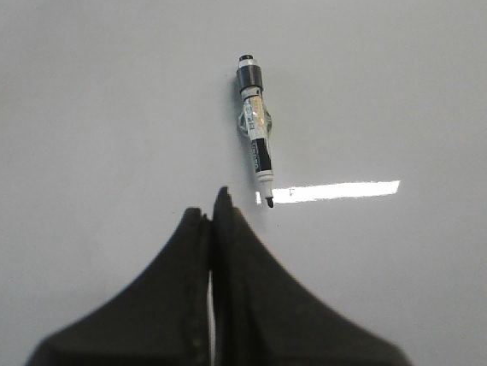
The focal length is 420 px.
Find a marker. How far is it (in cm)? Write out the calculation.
Pixel: (250, 83)
Edge pixels: (245, 55), (271, 207)
Apparent size = √((271 - 245)² + (207 - 55)²) = 154 px
True size ≈ 13.2 cm
Distance = focal length · true size / apparent size = 420 · 13.2 / 154 = 36.0 cm
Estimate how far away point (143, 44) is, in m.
0.392
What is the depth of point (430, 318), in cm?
34.2
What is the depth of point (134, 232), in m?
0.361
